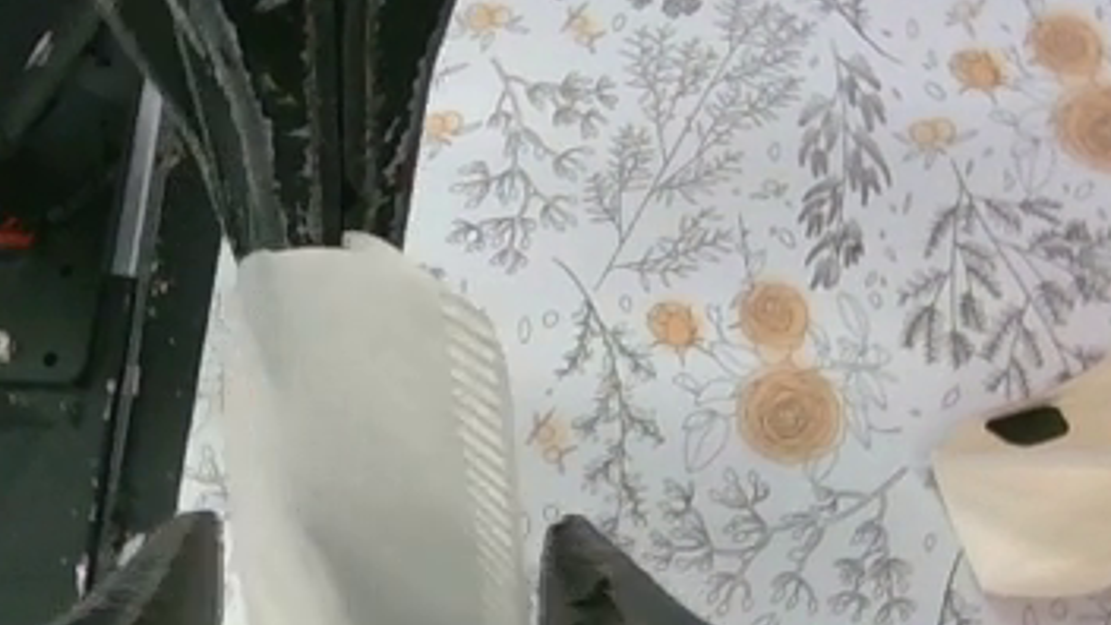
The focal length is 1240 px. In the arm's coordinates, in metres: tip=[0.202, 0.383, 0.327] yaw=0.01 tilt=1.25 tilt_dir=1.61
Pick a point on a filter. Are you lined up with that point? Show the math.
Filter: at (367, 494)
Where the gripper would land if lowered straight down: (378, 544)
Error right in the picture ≈ 0.000 m
Error up in the picture ≈ 0.001 m
Picture right, in the arm's axes = (cos(yaw), sin(yaw)) = (cos(0.01), sin(0.01)) = (1.000, 0.010)
Picture up, in the arm's axes = (-sin(yaw), cos(yaw)) = (-0.010, 1.000)
Move = error right × picture right + error up × picture up = 0.000 × (1.000, 0.010) + 0.001 × (-0.010, 1.000) = (0.000, 0.001) m
New position = tip + move = (0.202, 0.383) + (0.000, 0.001) = (0.202, 0.384) m
Distance to move = √(0.000² + 0.001²) = 0.001 m
Lined up (within 0.02 m)? 0.001 < 0.02, so yes
